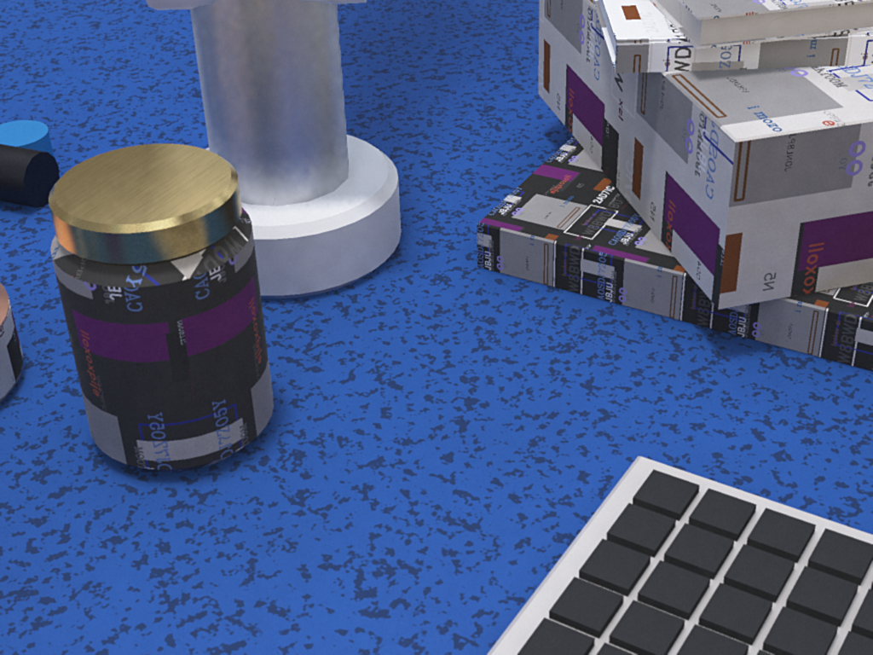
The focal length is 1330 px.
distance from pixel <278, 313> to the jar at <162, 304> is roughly 130 mm
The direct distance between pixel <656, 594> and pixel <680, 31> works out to 230 mm.
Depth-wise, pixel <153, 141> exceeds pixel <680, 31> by 182 mm.
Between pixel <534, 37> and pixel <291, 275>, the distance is 315 mm.
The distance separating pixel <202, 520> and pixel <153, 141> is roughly 305 mm.
